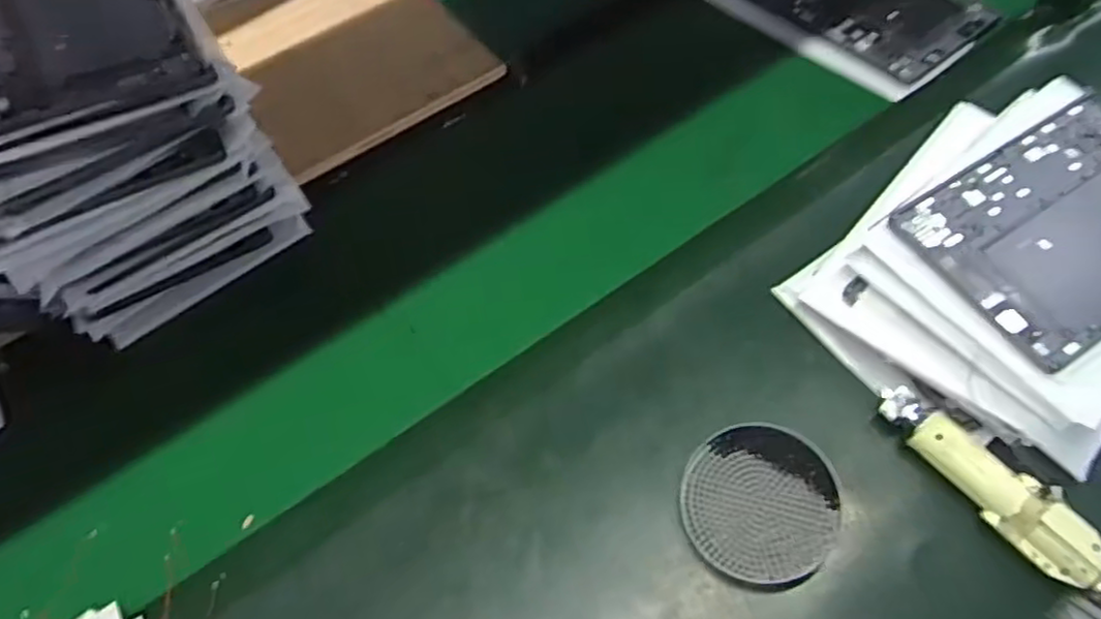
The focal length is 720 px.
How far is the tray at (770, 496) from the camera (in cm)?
52.9
